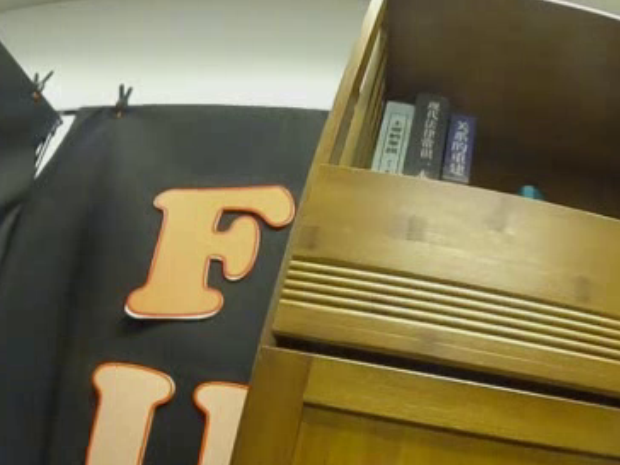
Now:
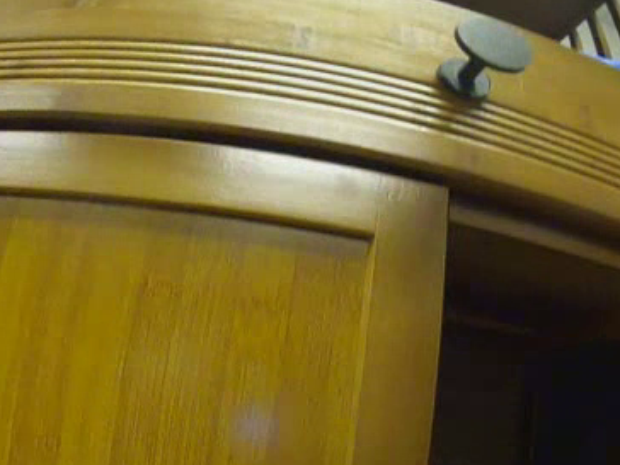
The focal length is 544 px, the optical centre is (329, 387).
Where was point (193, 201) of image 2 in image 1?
[522, 437]
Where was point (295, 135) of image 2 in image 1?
[586, 386]
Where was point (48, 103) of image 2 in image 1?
[408, 345]
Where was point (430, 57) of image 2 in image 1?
out of view
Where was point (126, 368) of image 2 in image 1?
out of view
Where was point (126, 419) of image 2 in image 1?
out of view
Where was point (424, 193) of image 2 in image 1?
out of view
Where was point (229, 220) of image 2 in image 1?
[545, 451]
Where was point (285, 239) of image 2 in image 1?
[583, 464]
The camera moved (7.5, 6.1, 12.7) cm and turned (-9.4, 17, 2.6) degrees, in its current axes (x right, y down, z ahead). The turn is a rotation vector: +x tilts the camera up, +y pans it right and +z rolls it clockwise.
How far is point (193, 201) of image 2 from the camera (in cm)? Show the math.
Same point in image 1: (522, 437)
Lens distortion: too large to triangulate
Depth by eye ≈ 19.5 cm
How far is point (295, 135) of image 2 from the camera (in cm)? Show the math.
Same point in image 1: (586, 386)
Lens distortion: too large to triangulate
Depth by eye ≈ 20.6 cm
